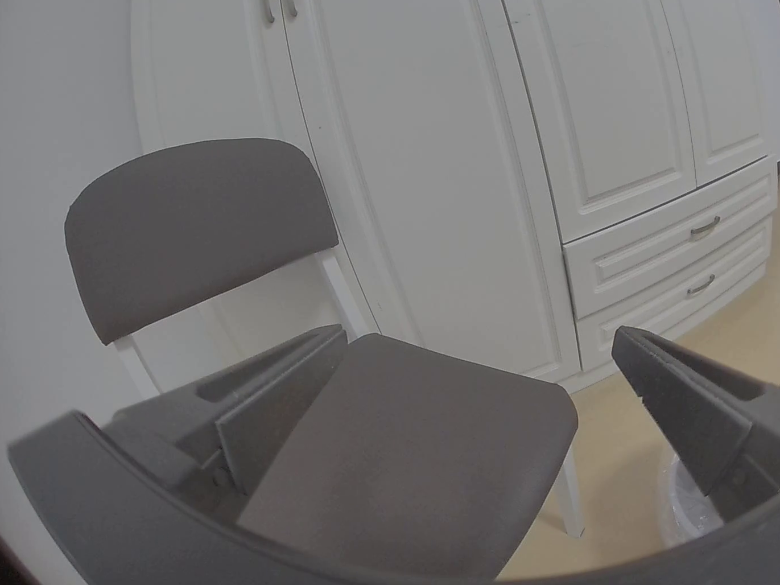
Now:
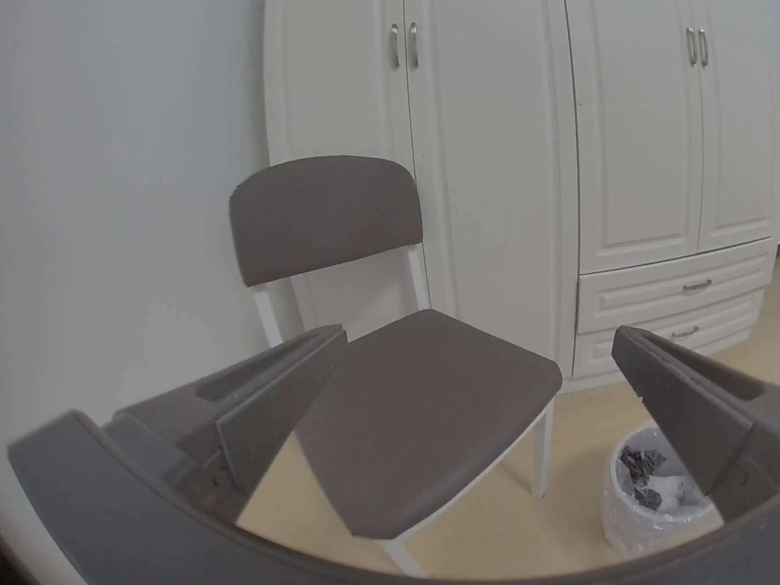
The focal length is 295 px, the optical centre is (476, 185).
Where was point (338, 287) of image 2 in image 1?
[260, 325]
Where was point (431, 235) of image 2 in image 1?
[351, 233]
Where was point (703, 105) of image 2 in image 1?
[665, 12]
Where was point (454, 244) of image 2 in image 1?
[387, 239]
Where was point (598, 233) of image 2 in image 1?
[575, 185]
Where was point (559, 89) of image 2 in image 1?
[484, 8]
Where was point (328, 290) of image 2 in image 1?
[250, 330]
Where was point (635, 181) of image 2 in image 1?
[606, 111]
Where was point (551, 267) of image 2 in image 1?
[524, 243]
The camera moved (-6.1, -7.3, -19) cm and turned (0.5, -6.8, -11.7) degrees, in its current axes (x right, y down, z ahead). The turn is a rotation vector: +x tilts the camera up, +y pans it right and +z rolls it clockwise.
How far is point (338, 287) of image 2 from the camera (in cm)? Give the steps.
Same point in image 1: (260, 325)
Lens distortion: too large to triangulate
Depth by eye ~ 72.7 cm
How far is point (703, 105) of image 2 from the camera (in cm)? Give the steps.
Same point in image 1: (665, 12)
Lens distortion: too large to triangulate
Depth by eye ~ 69.1 cm
